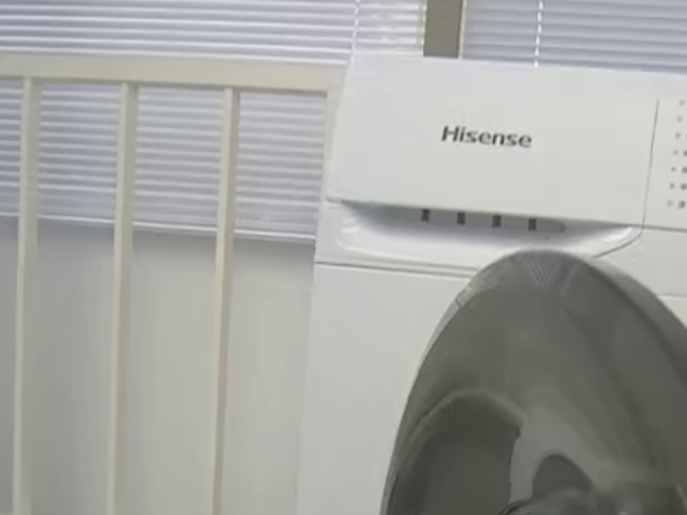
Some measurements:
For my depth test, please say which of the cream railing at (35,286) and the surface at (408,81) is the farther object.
The cream railing at (35,286)
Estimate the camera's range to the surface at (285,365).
1.49 meters
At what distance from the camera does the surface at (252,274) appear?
1.52 meters
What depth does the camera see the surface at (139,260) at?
1.60 meters
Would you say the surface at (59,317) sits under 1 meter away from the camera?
No
